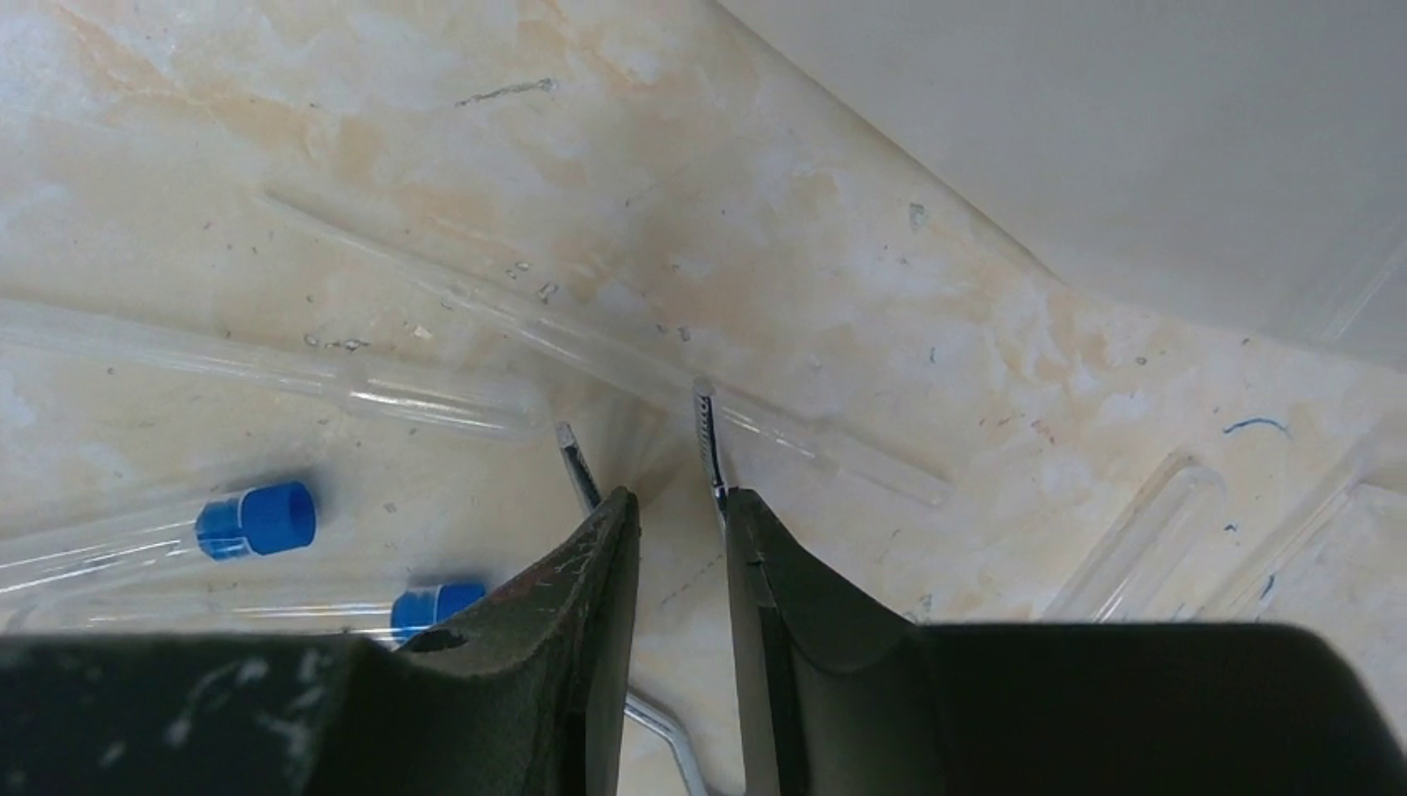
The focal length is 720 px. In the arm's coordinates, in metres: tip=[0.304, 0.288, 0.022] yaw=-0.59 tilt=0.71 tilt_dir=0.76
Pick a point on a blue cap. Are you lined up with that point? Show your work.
Blue cap: at (261, 523)
Spot straight below the gripper: (680, 493)
Gap right in the picture ≈ -0.079 m
Gap up in the picture ≈ 0.001 m
Picture right, in the arm's axes = (cos(yaw), sin(yaw)) = (cos(-0.59), sin(-0.59)) = (0.831, -0.556)
Picture up, in the arm's axes = (-sin(yaw), cos(yaw)) = (0.556, 0.831)
Move = gap right × picture right + gap up × picture up = -0.079 × (0.831, -0.556) + 0.001 × (0.556, 0.831) = (-0.065, 0.045) m
New position = tip + move = (0.304, 0.288) + (-0.065, 0.045) = (0.239, 0.333) m
Length of the move = √((-0.065)² + 0.045²) = 0.079 m
Lined up (within 0.02 m)? 0.079 ≥ 0.02, so no
